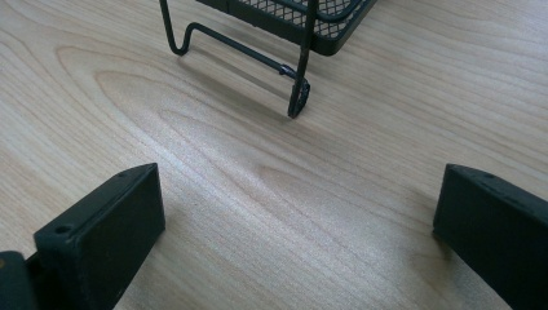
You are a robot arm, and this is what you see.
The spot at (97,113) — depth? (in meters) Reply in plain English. The spot at (97,113) sits 0.117 meters from the camera.
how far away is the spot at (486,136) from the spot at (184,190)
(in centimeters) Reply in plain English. The distance from the spot at (184,190) to the spot at (486,136) is 11.9 centimeters.
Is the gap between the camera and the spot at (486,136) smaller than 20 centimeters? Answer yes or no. Yes
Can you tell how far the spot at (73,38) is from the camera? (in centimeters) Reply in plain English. In camera coordinates, the spot at (73,38) has a depth of 13.7 centimeters.
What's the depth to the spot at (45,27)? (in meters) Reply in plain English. The range from the camera to the spot at (45,27) is 0.141 meters.
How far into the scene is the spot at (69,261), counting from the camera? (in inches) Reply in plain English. The range from the camera to the spot at (69,261) is 2.0 inches.
